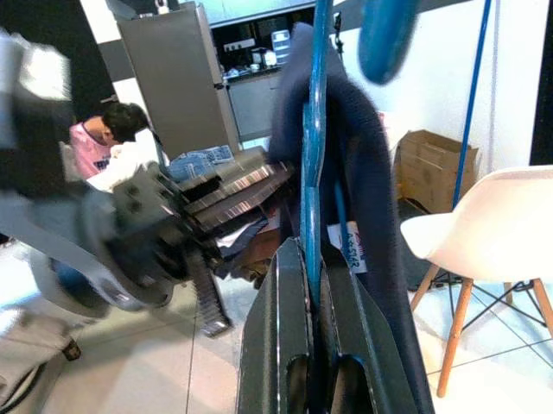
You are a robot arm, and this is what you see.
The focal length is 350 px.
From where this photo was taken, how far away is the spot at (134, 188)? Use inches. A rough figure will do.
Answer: 6
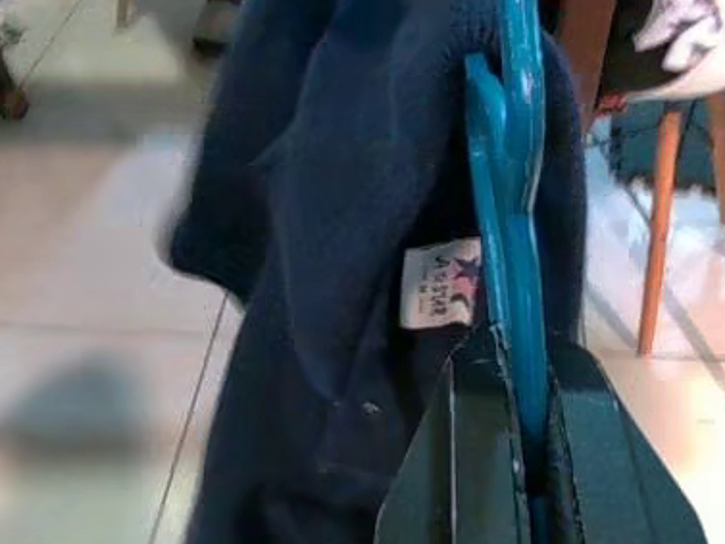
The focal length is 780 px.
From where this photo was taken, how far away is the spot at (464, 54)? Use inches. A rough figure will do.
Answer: 5
